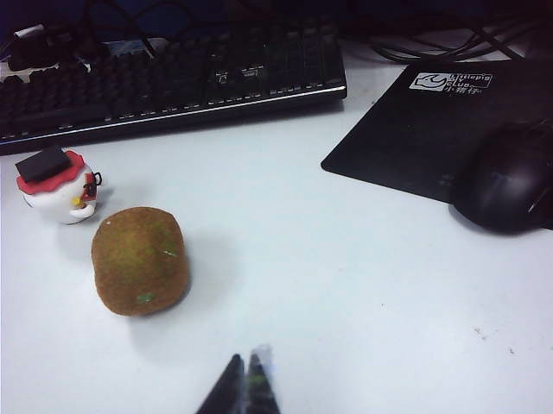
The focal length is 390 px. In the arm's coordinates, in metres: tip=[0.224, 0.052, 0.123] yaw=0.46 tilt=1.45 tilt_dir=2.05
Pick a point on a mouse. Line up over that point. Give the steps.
Mouse: pixel (505, 177)
Where the gripper would land: below the image
Error right in the image ≈ 0.136 m
Error up in the image ≈ 0.157 m
Image right, in the arm's axes = (cos(yaw), sin(yaw)) = (cos(0.46), sin(0.46)) = (0.896, 0.444)
Image up, in the arm's axes = (-sin(yaw), cos(yaw)) = (-0.444, 0.896)
Move = error right × image right + error up × image up = 0.136 × (0.896, 0.444) + 0.157 × (-0.444, 0.896) = (0.052, 0.201) m
Goal = tip + move = (0.224, 0.052) + (0.052, 0.201) = (0.276, 0.253) m
Length of the move = √(0.052² + 0.201²) = 0.208 m
Lined up to begin with (within 0.02 m)? 0.208 ≥ 0.02, so no
